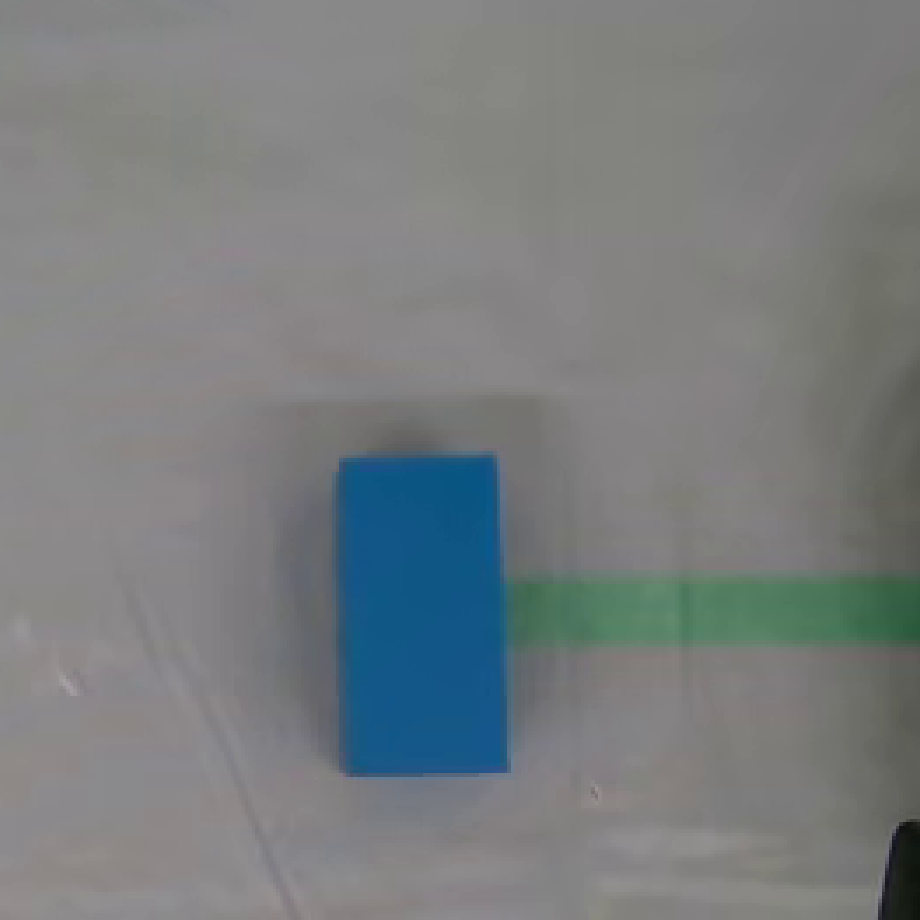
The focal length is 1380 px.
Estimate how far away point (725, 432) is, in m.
0.379
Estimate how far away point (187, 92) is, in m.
0.387
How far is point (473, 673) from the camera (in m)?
0.338
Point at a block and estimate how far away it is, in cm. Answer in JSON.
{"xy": [414, 519], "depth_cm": 34.1}
